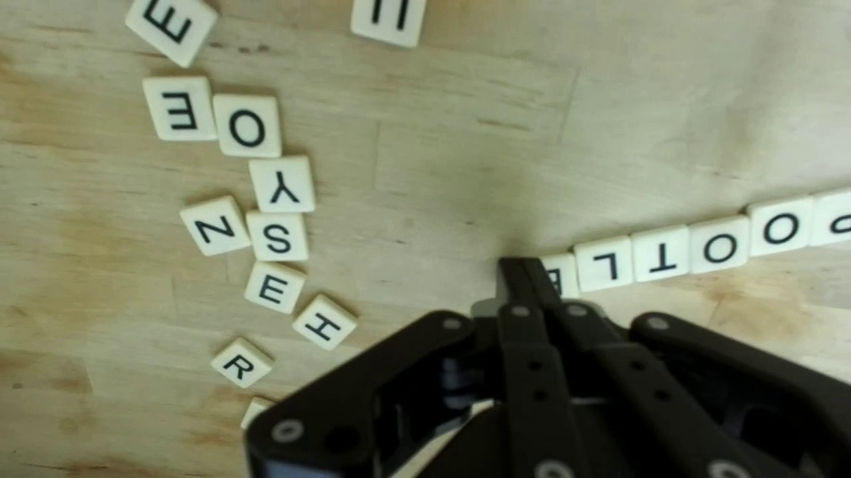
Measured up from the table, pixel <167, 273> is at 0.0 centimetres.
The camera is 14.7 centimetres above the table.
